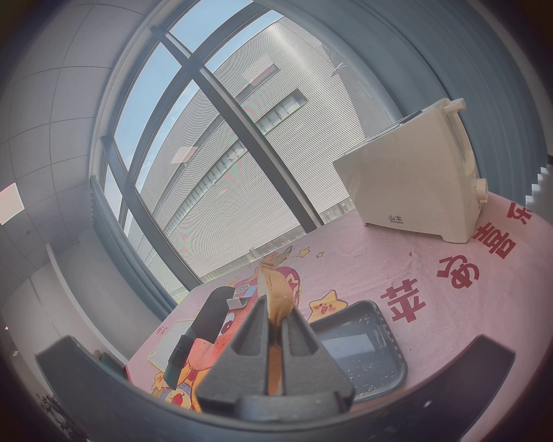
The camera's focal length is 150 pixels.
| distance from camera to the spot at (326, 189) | 0.703 metres |
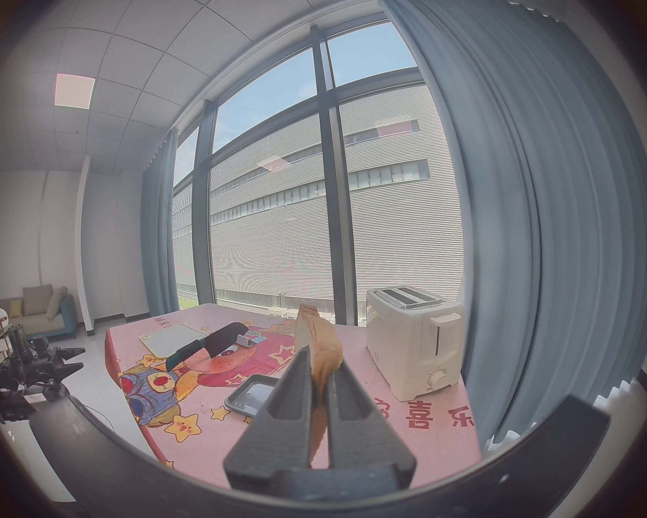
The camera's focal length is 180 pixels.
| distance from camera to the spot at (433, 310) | 0.233 metres |
